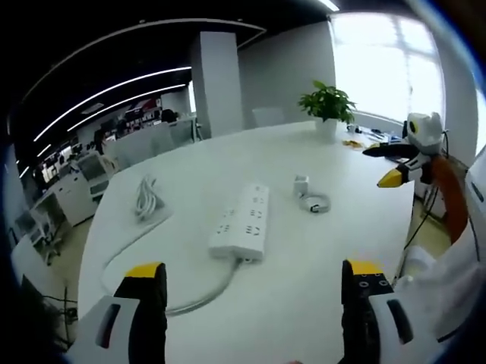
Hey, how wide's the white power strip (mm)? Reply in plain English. The white power strip is roughly 84 mm across.
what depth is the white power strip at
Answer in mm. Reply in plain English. The depth of the white power strip is 256 mm.
